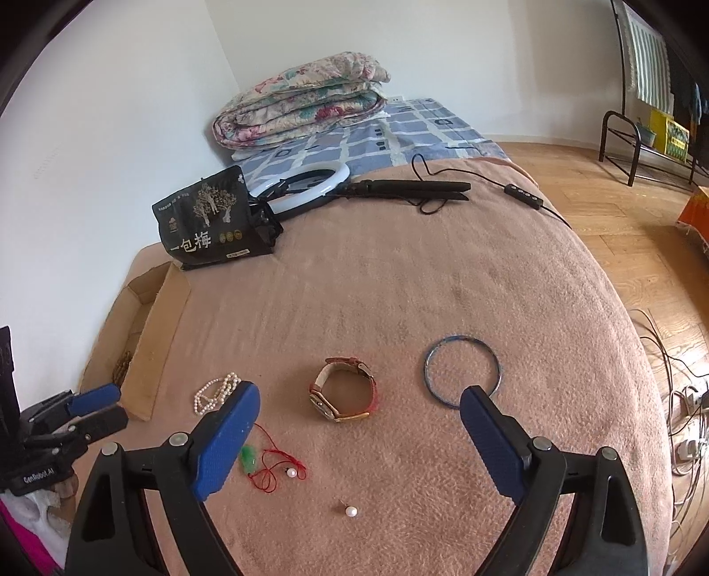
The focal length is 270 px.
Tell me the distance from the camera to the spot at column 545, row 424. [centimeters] The camera is 16.9 cm from the spot at column 545, row 424.
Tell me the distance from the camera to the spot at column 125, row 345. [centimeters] The camera is 36.9 cm from the spot at column 125, row 345.
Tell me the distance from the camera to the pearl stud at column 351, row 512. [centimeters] The camera is 16.6 cm from the pearl stud at column 351, row 512.
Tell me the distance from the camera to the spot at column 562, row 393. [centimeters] The camera is 17.9 cm from the spot at column 562, row 393.
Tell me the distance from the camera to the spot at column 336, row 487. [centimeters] The camera is 18.5 cm from the spot at column 336, row 487.
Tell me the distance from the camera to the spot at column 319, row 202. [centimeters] The camera is 45.9 cm from the spot at column 319, row 202.
